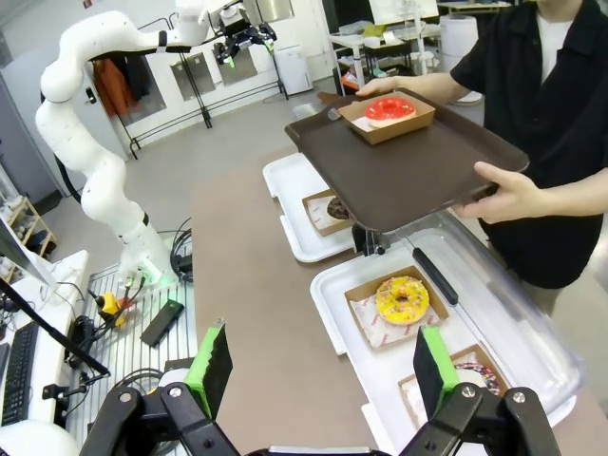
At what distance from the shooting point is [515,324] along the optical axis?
493 mm

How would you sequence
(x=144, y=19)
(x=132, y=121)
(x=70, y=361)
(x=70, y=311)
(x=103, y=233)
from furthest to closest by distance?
(x=132, y=121), (x=144, y=19), (x=103, y=233), (x=70, y=311), (x=70, y=361)

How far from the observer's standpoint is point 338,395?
1.664ft

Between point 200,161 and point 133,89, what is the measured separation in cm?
154.3

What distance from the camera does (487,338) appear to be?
500 mm

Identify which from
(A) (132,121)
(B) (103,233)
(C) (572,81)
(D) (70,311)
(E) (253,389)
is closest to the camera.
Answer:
(C) (572,81)

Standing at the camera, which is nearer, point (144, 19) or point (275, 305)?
point (275, 305)

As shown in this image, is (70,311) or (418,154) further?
(70,311)

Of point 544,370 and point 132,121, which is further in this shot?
point 132,121

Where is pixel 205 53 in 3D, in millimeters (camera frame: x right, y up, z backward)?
(-1193, 2196, -3634)

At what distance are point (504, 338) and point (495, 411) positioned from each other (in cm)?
50.3

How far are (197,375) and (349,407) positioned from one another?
1.482 feet

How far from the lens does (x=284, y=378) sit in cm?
55.1

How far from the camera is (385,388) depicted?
0.487 metres

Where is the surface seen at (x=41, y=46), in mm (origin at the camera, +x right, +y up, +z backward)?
(-3025, 2185, -2663)

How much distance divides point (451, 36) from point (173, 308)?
126.54 inches

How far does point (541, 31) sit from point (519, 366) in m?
0.529

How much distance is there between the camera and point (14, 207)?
234.3cm

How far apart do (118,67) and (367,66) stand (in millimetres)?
2830

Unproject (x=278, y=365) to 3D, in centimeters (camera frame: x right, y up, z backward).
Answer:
(-4.6, -22.4, -57.3)

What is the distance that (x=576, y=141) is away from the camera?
0.381 meters

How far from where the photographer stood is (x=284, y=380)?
549 mm

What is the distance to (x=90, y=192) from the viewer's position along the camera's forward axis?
0.779m
